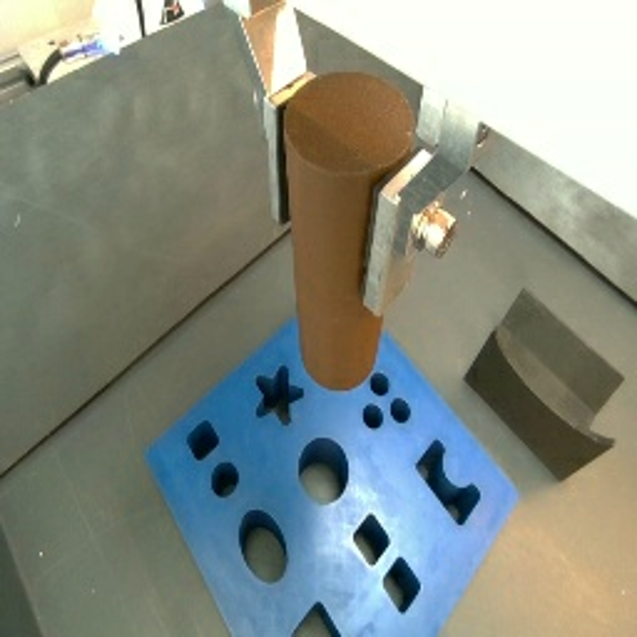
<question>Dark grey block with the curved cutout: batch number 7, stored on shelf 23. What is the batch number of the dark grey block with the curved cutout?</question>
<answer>Batch number 7.</answer>
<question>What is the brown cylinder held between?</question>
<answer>The gripper's two metal fingers.</answer>
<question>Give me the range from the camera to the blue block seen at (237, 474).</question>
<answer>It's roughly 33.1 cm from the lens.</answer>
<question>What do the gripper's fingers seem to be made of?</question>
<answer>They seem to be made mostly of metal.</answer>
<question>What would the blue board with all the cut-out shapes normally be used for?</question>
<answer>It is normally used for fitting matching shaped pieces into its holes.</answer>
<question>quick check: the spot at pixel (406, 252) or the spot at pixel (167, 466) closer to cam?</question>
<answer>It's the spot at pixel (406, 252).</answer>
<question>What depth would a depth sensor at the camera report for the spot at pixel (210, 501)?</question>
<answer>31.6 cm from the camera.</answer>
